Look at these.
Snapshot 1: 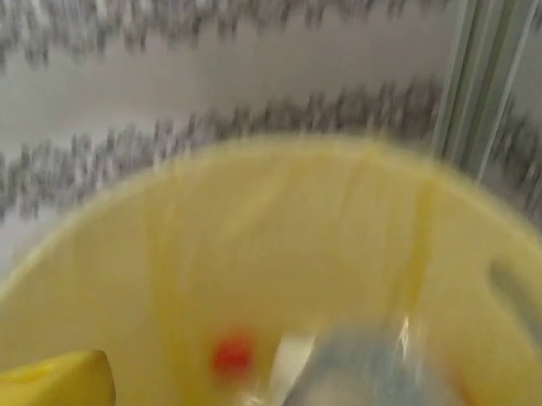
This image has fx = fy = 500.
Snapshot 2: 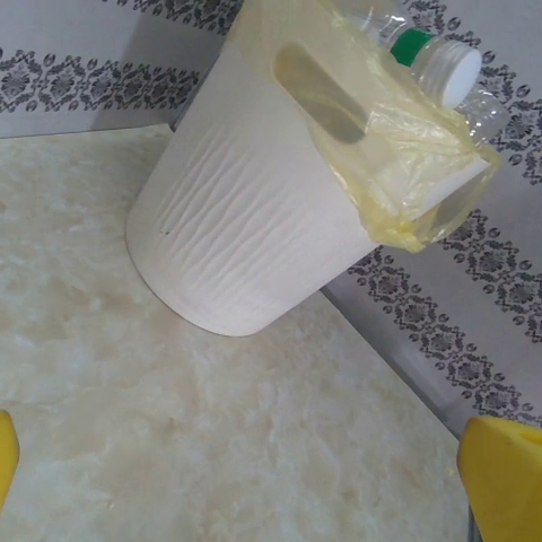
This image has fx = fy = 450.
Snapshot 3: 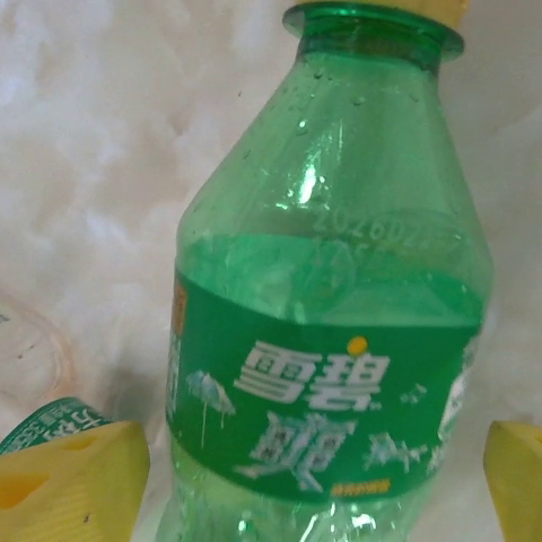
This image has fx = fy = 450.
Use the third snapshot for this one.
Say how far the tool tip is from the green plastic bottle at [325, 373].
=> 36 millimeters
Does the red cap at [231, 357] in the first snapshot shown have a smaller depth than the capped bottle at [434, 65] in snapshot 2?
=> no
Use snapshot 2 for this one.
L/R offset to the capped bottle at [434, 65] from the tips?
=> 121 millimeters right
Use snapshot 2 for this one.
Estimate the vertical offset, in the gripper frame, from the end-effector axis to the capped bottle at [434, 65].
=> 68 millimeters up
